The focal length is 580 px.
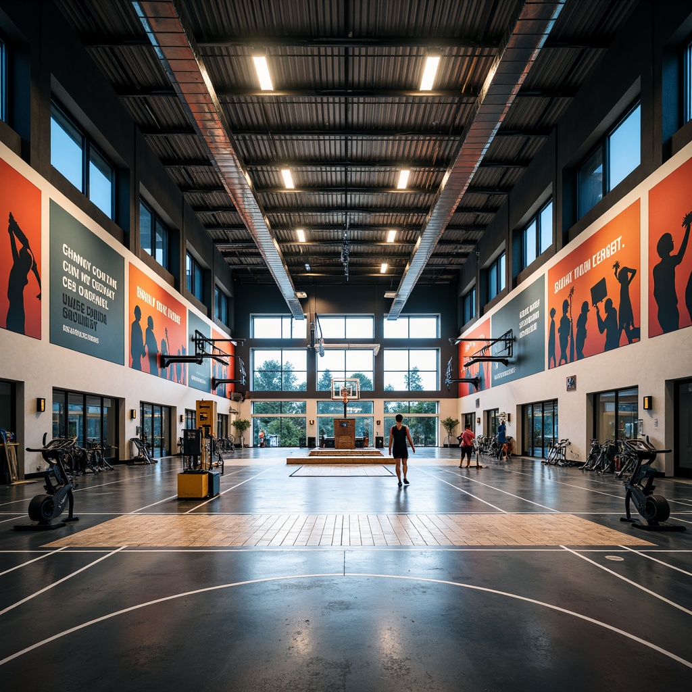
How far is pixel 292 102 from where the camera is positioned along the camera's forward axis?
1841 cm

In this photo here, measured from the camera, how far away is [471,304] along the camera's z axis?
123 feet

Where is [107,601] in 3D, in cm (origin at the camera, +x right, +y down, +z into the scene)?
(-206, 221, 498)

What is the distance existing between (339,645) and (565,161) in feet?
64.5

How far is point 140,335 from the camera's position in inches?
882

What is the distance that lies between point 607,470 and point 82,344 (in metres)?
16.4

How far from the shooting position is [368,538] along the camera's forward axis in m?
7.58

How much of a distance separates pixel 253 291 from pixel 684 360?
1227 inches

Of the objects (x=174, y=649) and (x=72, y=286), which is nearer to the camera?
(x=174, y=649)

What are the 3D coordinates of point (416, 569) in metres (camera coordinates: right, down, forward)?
(0.74, 2.33, 6.01)

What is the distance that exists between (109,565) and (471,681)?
14.1 feet

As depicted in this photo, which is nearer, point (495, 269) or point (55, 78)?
point (55, 78)

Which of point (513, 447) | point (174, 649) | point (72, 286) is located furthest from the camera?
point (513, 447)

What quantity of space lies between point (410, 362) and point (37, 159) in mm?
29725

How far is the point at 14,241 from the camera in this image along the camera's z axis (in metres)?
13.6

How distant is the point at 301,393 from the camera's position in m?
40.6

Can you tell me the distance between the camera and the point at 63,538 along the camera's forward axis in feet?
24.9

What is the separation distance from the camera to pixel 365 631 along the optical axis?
4277mm

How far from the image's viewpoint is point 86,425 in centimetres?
1859

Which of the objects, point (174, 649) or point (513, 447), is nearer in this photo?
point (174, 649)

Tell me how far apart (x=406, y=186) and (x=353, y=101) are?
6628 mm

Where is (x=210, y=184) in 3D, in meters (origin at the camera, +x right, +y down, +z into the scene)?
(-6.12, -7.28, 26.08)

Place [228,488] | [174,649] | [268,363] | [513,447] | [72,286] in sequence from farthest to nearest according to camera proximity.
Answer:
1. [268,363]
2. [513,447]
3. [72,286]
4. [228,488]
5. [174,649]
